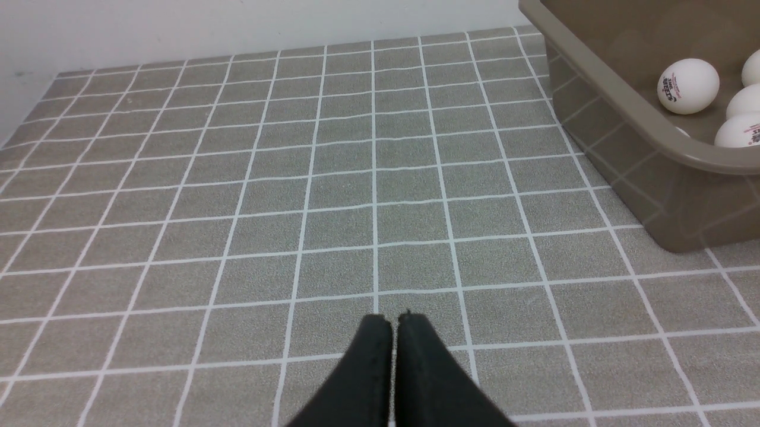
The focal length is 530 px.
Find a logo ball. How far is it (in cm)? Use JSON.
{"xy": [687, 85], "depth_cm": 37.8}
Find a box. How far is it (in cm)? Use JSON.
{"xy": [599, 83], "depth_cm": 27.9}
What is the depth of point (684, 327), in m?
0.27
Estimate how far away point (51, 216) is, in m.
0.38
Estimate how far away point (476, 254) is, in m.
0.32
